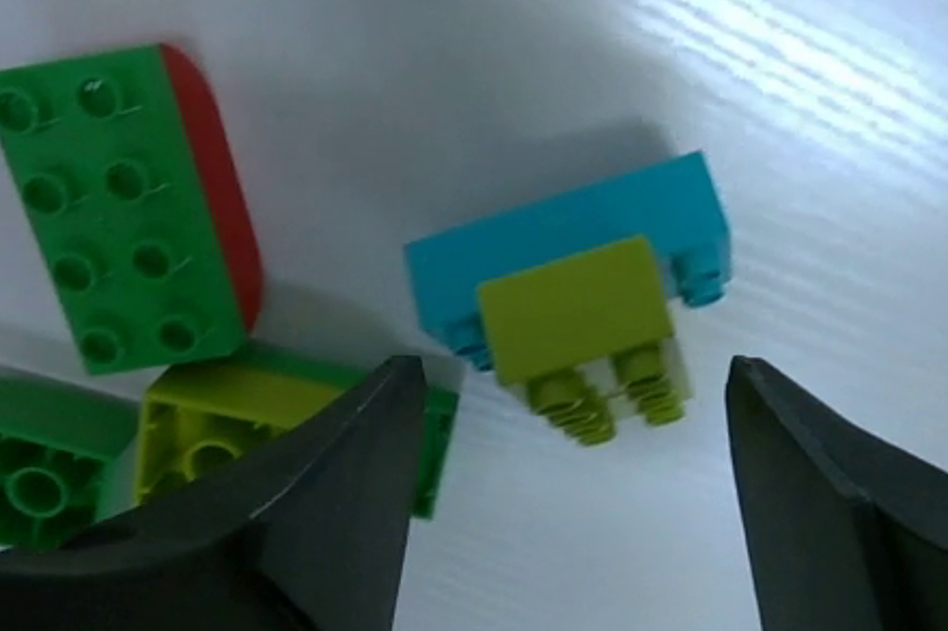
Q: Suppose the image is mirrored top-to-bottom; is the green brick located at (91, 134) then positioned lower in it than the yellow-green brick located at (595, 306)?
A: Yes
Q: If the green brick located at (91, 134)'s image x-coordinate (increasing rightward) were mistakenly reported using the yellow-green brick located at (595, 306)'s, would the value be too small or too large?
A: Too large
Q: If the gripper were lined up over the yellow-green brick located at (595, 306) but meant to reach the green brick located at (91, 134), which way should it shift in the image, left or right?
A: Left
